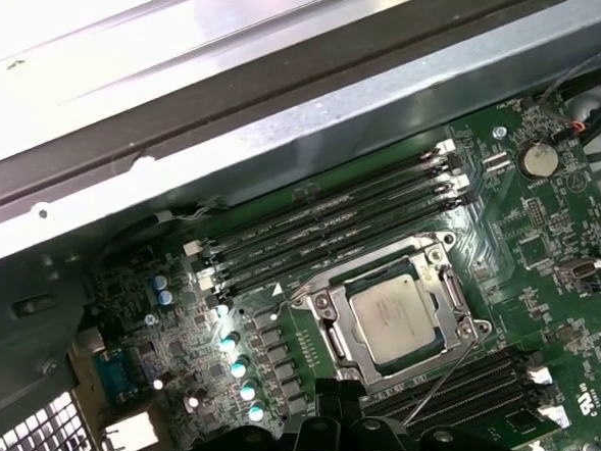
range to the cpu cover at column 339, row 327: 22.5 centimetres
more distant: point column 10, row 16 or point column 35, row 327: point column 10, row 16
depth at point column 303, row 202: 23.2 centimetres
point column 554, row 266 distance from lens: 23.4 centimetres
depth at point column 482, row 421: 22.6 centimetres
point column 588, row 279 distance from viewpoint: 22.7 centimetres
